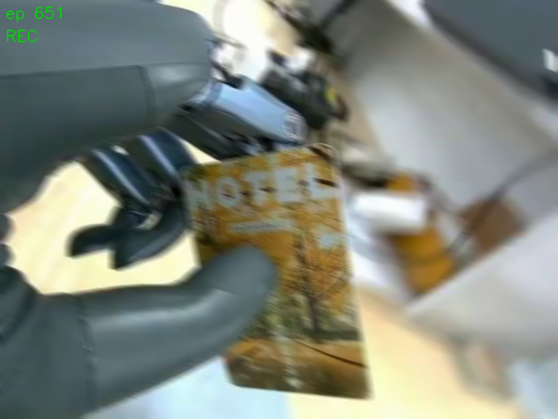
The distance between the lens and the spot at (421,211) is 0.505 m.
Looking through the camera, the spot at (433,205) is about 0.519 m away.
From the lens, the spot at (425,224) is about 0.507 m away.
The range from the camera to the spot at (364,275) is 0.411 m.
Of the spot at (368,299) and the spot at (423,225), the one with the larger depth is the spot at (423,225).
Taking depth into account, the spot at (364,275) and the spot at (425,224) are 0.150 m apart.
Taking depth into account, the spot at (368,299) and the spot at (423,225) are 0.174 m apart.
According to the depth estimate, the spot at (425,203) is 0.509 m from the camera.
